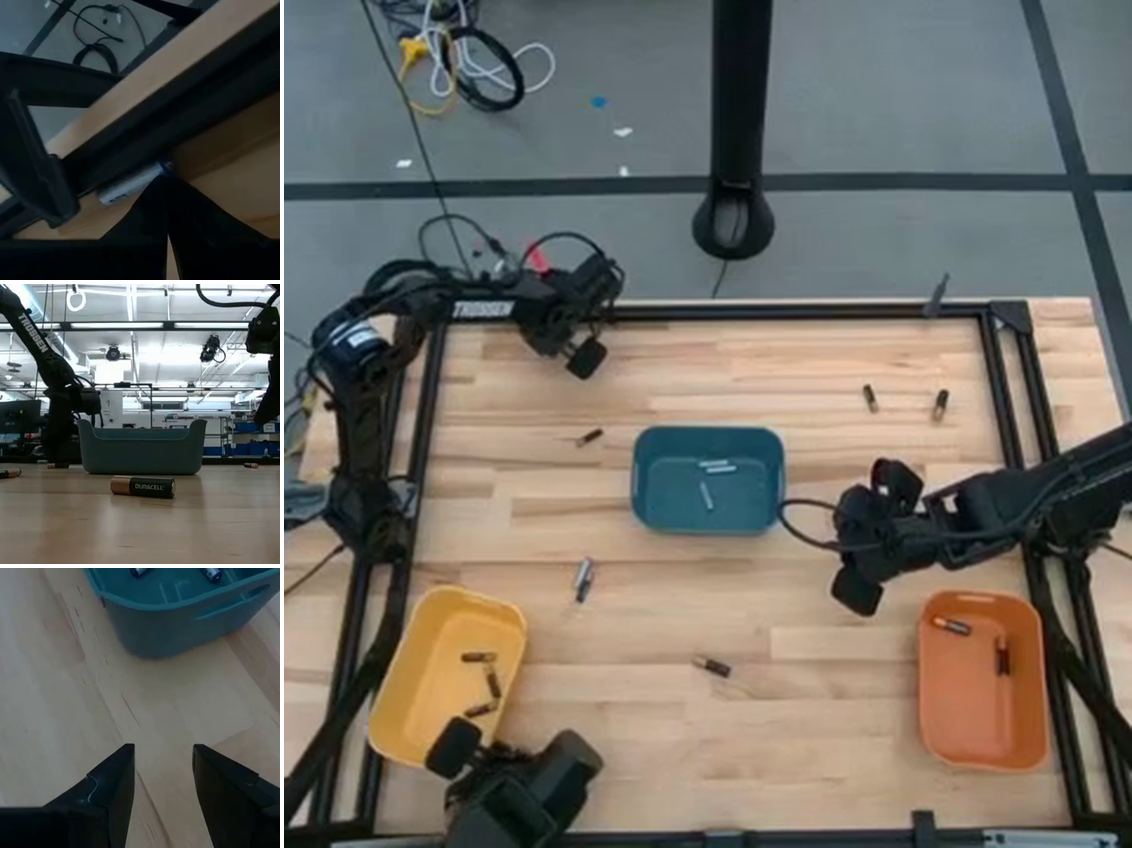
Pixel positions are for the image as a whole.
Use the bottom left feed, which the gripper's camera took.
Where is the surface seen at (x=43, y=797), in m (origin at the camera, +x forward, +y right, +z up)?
(0.172, -0.066, -0.061)

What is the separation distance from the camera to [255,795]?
0.06m

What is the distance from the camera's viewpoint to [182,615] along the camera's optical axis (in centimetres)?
13.5

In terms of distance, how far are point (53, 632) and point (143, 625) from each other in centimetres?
10.1

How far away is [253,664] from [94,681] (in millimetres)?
127

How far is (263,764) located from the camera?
7.04 inches

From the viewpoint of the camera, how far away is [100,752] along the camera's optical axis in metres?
0.18

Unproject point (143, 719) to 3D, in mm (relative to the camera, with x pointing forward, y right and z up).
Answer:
(189, 3, -8)

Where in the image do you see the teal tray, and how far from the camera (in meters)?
(198, 615), 0.146 meters

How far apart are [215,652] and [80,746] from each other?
129 mm

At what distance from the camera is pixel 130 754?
92 mm

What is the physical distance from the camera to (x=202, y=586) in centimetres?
22.2

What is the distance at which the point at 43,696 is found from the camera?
7.65 inches

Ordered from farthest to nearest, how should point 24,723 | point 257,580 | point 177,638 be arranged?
1. point 24,723
2. point 177,638
3. point 257,580

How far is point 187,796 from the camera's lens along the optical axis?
0.17m

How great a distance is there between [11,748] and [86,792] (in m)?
0.14

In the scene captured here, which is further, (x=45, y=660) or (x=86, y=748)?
(x=45, y=660)

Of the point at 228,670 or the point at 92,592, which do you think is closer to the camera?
the point at 228,670
